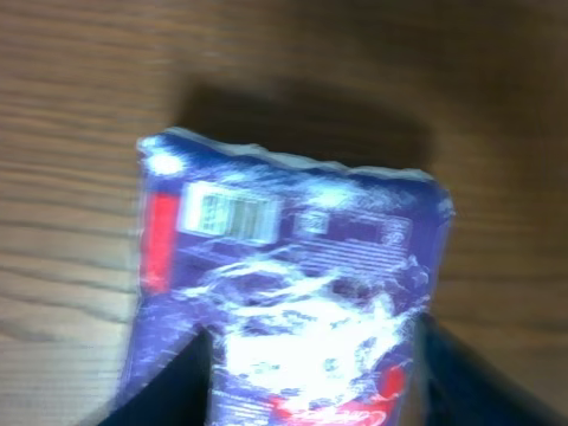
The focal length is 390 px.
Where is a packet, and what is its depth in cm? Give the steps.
Location: (291, 241)
Endpoints: (141, 266), (416, 315)
Apparent size = √((416 - 141)² + (315 - 266)²) = 279 px
Real size ≈ 10.5 cm
Depth = focal length × real size / apparent size = 390 × 10.5 / 279 = 14.7 cm
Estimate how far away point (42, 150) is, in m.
0.179
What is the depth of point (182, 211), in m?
0.133
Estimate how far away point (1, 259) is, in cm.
18.7
